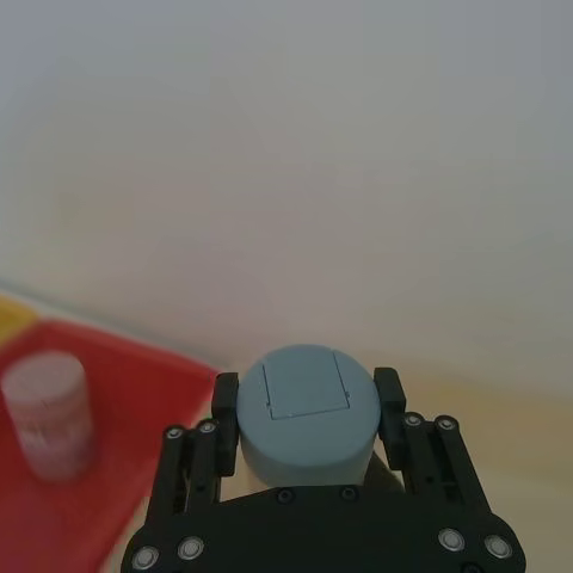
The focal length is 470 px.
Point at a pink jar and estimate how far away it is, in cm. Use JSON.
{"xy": [43, 387], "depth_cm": 30.1}
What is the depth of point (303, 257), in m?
0.376
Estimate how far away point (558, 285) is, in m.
0.322
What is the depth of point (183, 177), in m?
0.378
